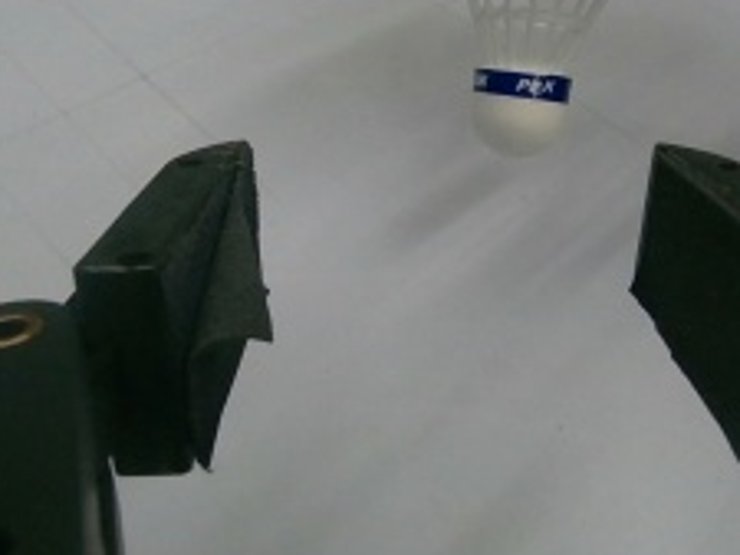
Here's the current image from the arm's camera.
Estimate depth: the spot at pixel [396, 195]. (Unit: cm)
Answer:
I'd say 23.6 cm.
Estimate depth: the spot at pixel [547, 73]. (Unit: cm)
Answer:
I'd say 17.4 cm.
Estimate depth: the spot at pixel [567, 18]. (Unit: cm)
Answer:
I'd say 16.6 cm.
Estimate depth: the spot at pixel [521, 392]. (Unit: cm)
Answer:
I'd say 20.0 cm.
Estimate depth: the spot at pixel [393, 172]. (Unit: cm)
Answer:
I'd say 24.1 cm.
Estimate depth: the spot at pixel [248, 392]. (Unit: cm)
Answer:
I'd say 19.2 cm.
